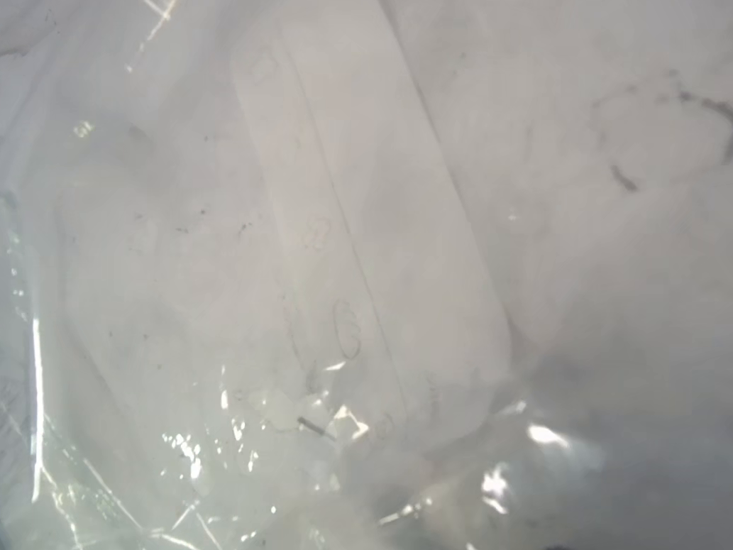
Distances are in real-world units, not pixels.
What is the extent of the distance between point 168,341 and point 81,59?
0.132m

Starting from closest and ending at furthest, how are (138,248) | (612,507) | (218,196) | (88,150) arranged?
(612,507)
(218,196)
(138,248)
(88,150)

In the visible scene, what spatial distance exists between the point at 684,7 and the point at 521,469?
89mm

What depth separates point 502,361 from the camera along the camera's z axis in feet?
0.347

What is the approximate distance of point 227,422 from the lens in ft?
0.489

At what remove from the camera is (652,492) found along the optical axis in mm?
90

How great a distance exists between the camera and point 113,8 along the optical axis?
0.199 metres

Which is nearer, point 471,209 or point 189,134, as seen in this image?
point 471,209

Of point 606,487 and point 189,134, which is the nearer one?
point 606,487

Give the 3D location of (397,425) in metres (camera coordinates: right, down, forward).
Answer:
(0.007, 0.035, 0.118)

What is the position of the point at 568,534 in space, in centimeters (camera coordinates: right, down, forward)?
(4.1, 4.9, 9.6)

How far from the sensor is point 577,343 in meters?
0.098

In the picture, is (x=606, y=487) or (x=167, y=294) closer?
(x=606, y=487)

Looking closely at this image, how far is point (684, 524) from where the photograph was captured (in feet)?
0.285

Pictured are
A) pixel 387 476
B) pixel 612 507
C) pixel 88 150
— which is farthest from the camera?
pixel 88 150

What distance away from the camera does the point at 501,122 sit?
11.0cm

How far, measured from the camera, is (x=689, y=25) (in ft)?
0.305

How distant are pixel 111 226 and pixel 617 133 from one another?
179 mm

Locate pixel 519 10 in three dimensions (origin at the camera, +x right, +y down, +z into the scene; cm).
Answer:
(3.3, -5.4, 10.9)

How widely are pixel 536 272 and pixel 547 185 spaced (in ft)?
0.056

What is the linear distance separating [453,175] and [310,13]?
0.066 meters

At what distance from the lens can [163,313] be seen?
169 millimetres

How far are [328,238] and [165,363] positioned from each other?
0.081 metres
